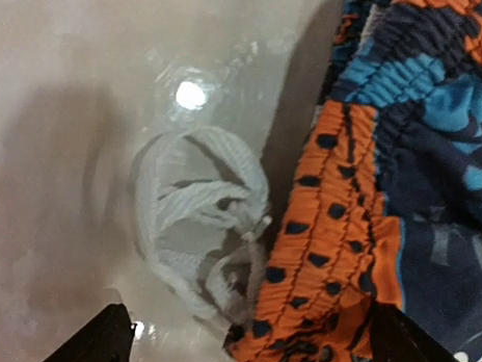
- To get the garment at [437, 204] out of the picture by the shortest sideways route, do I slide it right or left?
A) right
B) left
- A
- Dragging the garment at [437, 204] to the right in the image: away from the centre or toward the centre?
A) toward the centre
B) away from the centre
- B
